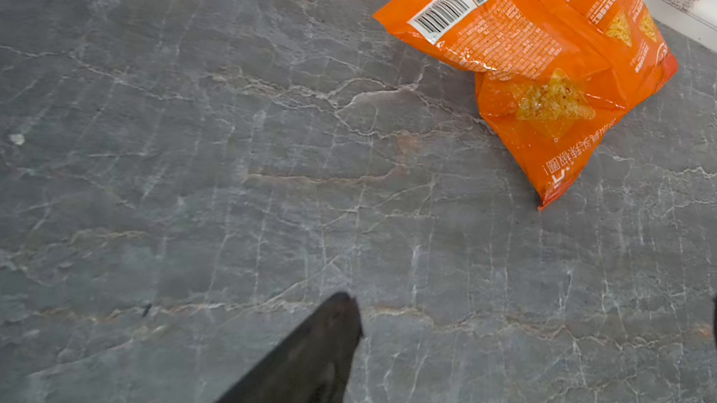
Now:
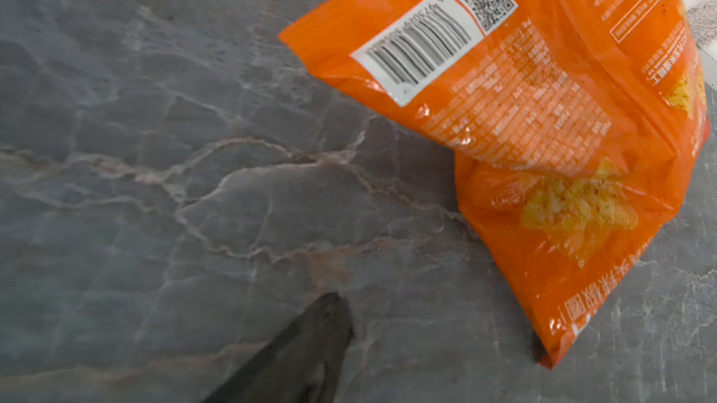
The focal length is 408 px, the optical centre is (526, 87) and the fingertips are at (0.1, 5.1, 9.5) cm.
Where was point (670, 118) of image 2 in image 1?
[606, 43]
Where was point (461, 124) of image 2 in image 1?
[464, 51]
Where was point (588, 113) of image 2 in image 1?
[546, 43]
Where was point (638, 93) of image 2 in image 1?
[583, 30]
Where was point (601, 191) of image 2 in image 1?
[568, 97]
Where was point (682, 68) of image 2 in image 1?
[616, 12]
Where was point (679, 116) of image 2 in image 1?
[614, 42]
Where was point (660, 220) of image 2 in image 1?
[613, 115]
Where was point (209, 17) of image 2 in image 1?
[340, 19]
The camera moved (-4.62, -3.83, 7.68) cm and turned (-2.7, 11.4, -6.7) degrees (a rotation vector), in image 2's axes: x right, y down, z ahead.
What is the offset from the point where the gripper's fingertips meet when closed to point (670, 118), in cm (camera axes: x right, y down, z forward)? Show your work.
In image 1: (606, 43)
Lens distortion: small
Corrected for the turn = (606, 43) rotated by (2.7, -11.4, 6.7) degrees = (530, 29)
Parallax in x = 530 - 670 = -140 px
Pixels from centre = 530 - 526 = 4 px
Depth = (focal length * move right - pixels from centre * move ahead) / parallax = (408 * (-4.62) - 4 * 7.68) / (-140) = (-1884.96 - 30.72) / (-140) = -1915.68 / (-140) = 13.7 cm
Right of the camera = (x - centre x) * depth / focal length = (670 - 526) * 13.7 / 408 = 4.8 cm
Down from the camera = (y - centre y) * depth / focal length = (118 - 87) * 13.7 / 408 = 1.0 cm
From the fingertips = (right, down, depth) - fingertips = (4.8, 1.0, 13.7) - (0.1, 5.1, 9.5) = (4.7, -4.1, 4.2) cm
Would the fingertips close on that exact spot? no
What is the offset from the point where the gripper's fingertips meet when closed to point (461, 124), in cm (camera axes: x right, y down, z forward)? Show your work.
In image 1: (464, 51)
Lens distortion: small
Corrected for the turn = (464, 51) rotated by (2.7, -11.4, 6.7) degrees = (383, 17)
Parallax in y = 17 - 124 = -107 px
Pixels from centre = 17 - 87 = -70 px
Depth = (focal length * move down - pixels from centre * move ahead) / parallax = (408 * (-3.83) - (-70) * 7.68) / (-107) = (-1562.64 - (-537.6)) / (-107) = -1025.04 / (-107) = 9.6 cm
Right of the camera = (x - centre x) * depth / focal length = (461 - 526) * 9.6 / 408 = -1.5 cm
Down from the camera = (y - centre y) * depth / focal length = (124 - 87) * 9.6 / 408 = 0.9 cm
From the fingertips = (right, down, depth) - fingertips = (-1.5, 0.9, 9.6) - (0.1, 5.1, 9.5) = (-1.6, -4.2, 0.1) cm
Would the fingertips close on that exact spot? no
